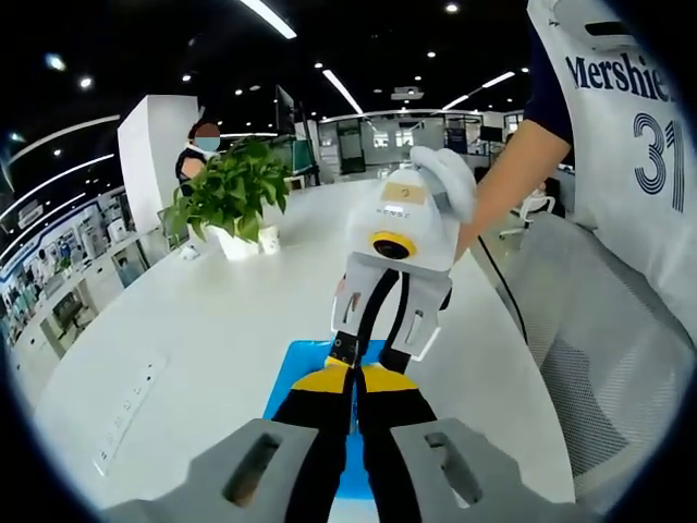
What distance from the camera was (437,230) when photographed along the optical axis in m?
0.125

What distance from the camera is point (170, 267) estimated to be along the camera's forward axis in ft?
2.227

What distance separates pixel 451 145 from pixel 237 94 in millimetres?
4921

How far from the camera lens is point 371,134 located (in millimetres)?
4901

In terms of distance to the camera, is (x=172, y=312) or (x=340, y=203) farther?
(x=340, y=203)

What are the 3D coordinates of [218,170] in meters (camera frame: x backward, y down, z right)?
(-0.505, -0.249, -0.361)

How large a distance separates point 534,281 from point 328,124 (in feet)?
18.837

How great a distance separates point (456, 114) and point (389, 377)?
20.777 ft

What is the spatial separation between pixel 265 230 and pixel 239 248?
10.5cm

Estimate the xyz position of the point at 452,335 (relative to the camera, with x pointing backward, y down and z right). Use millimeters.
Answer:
(-293, 101, 140)

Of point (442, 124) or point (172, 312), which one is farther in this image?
point (442, 124)

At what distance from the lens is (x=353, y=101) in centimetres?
438.0

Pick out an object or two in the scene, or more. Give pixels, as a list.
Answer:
- potted plant [234, 196]

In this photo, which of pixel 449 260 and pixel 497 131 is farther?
pixel 497 131

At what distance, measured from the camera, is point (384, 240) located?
13.5cm

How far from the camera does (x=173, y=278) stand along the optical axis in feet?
1.928

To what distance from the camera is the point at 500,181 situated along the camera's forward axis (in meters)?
0.211

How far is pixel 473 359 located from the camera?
9.78 inches
